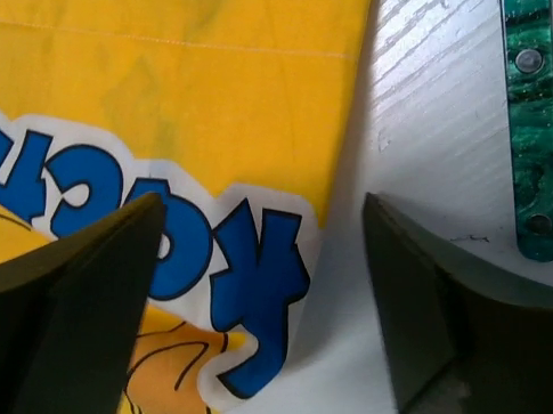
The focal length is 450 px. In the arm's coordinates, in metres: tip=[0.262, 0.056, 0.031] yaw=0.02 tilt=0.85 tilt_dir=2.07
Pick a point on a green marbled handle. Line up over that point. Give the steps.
Green marbled handle: pixel (527, 70)
Where the gripper would land: (280, 197)
Offset right in the image: about 0.074 m
Offset up in the image: about 0.045 m
Image right, in the arm's axes = (cos(yaw), sin(yaw)) = (cos(0.02), sin(0.02)) = (1.000, 0.020)
Image up, in the arm's axes = (-sin(yaw), cos(yaw)) = (-0.020, 1.000)
Move = offset right * image right + offset up * image up = 0.074 * (1.000, 0.020) + 0.045 * (-0.020, 1.000) = (0.073, 0.046) m
Target = tip + move = (0.262, 0.056) + (0.073, 0.046) = (0.335, 0.102) m
Distance to move = sqrt(0.073^2 + 0.046^2) = 0.086 m
Already lined up (within 0.02 m)? 0.086 >= 0.02, so no
